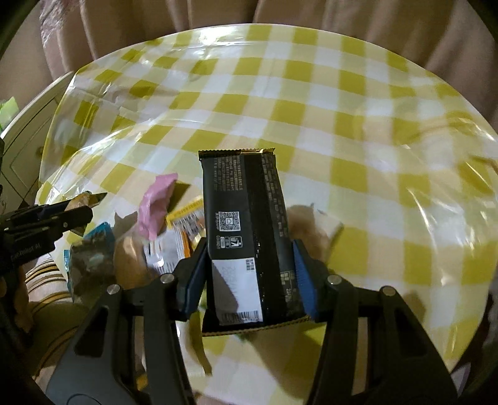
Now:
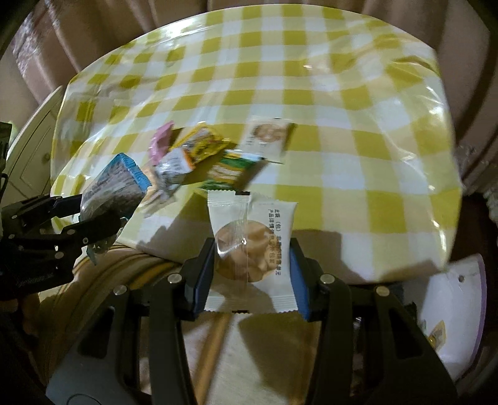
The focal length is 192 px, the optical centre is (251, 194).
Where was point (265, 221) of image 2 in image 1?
out of view
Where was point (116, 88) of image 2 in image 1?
[125, 94]
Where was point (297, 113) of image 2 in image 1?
[347, 203]
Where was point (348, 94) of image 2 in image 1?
[406, 182]
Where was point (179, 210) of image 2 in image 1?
hidden
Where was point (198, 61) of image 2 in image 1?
[228, 82]
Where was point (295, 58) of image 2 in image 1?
[350, 111]
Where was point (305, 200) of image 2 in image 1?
hidden
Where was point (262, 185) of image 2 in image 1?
hidden
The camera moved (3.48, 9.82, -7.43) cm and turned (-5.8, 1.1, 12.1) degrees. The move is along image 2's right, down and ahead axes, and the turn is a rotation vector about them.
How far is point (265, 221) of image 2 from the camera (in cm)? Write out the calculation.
Same point in image 1: out of view, so can't triangulate
Depth by eye ≈ 11.3 cm
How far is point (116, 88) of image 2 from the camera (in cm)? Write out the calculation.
Same point in image 1: (125, 94)
Lens distortion: too large to triangulate
Depth by eye ≈ 37.0 cm
